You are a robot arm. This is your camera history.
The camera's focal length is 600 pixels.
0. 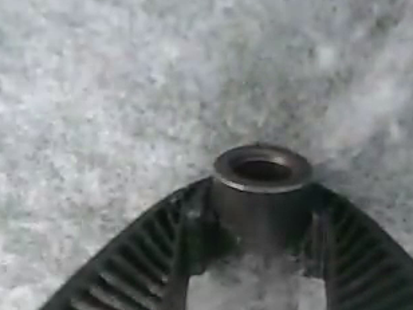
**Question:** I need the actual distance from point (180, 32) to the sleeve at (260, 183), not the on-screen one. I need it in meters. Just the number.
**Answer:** 0.031

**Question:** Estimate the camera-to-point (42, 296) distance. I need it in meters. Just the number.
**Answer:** 0.140

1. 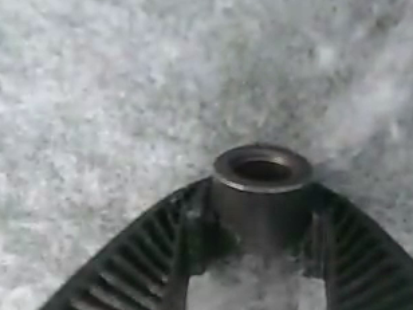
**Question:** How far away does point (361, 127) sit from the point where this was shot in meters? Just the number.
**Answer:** 0.112

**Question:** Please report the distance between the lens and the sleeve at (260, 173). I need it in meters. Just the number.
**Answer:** 0.110

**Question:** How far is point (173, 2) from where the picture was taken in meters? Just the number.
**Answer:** 0.108

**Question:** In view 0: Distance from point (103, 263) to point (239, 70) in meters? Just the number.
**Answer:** 0.040

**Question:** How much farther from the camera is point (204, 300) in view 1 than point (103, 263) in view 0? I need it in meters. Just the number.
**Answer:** 0.023

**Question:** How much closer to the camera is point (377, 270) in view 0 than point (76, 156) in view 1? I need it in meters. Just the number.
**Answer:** 0.027

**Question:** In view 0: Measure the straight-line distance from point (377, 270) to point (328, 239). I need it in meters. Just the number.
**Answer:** 0.011

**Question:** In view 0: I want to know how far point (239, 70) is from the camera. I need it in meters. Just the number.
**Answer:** 0.111

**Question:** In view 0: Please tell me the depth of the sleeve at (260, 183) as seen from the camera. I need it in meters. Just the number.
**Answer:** 0.106

